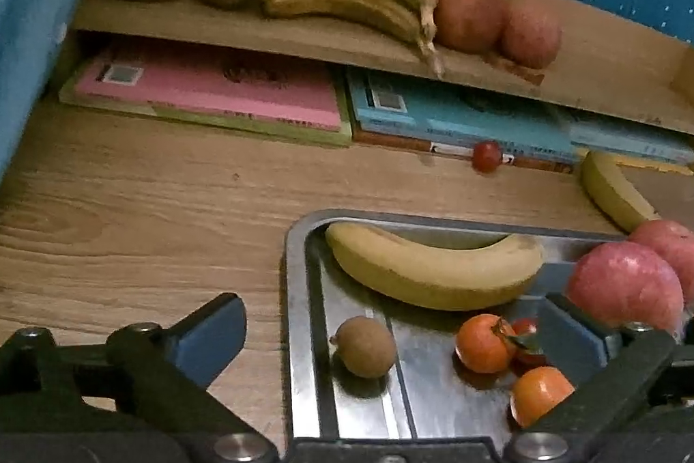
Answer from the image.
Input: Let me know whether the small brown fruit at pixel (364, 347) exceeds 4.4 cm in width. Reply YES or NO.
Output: NO
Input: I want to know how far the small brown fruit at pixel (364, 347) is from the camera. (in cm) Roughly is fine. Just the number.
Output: 21
